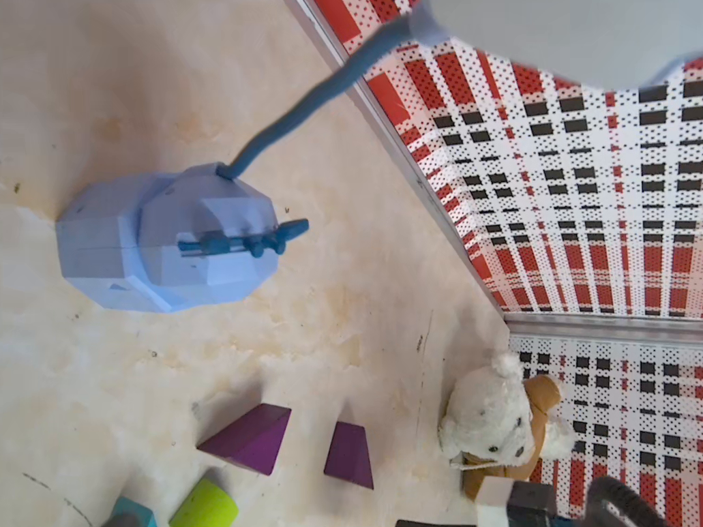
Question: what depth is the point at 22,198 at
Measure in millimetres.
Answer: Somewhere near 204 mm.

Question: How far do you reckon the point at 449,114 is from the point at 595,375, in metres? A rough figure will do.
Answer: That's roughly 0.57 m.

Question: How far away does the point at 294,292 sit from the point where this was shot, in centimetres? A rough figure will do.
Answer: I'd estimate 36 cm.

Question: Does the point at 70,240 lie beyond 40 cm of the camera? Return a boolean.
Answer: False

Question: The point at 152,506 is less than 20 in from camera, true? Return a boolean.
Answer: True

